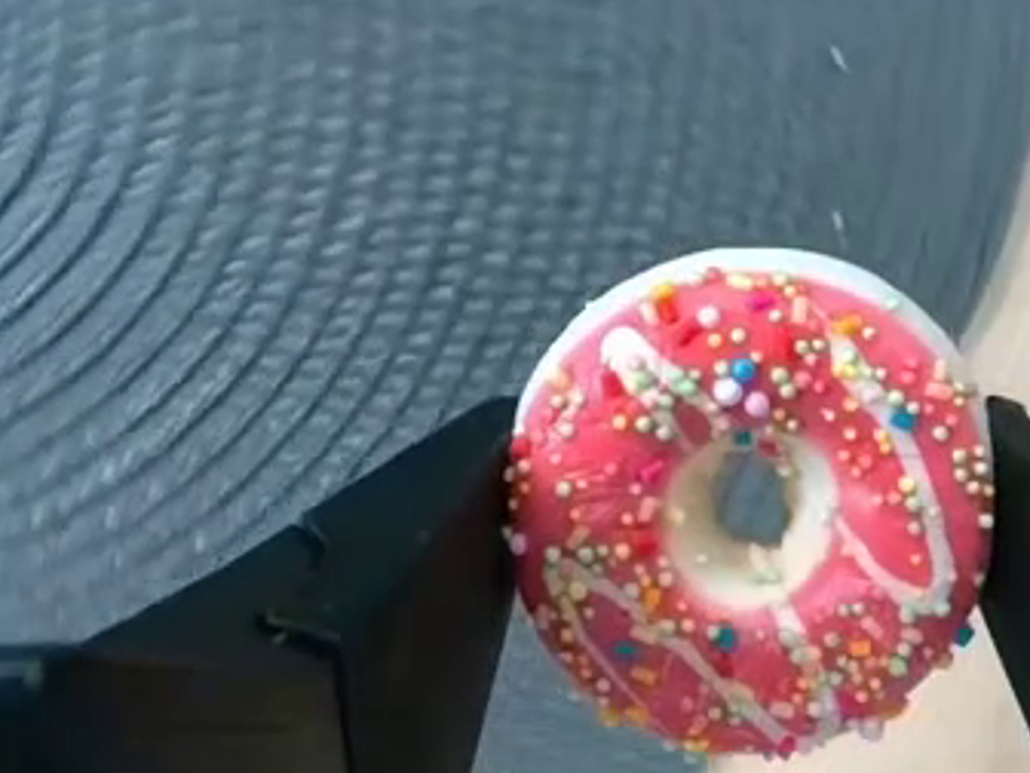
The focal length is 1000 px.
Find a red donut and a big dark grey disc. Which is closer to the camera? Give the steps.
Red donut: pixel (752, 645), depth ≈ 8.7 cm
Big dark grey disc: pixel (246, 41), depth ≈ 14.0 cm
Compare the depths: 8.7 < 14.0
Answer: red donut
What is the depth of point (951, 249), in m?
0.17
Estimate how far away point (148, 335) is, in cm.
14.3
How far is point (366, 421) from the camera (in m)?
0.15
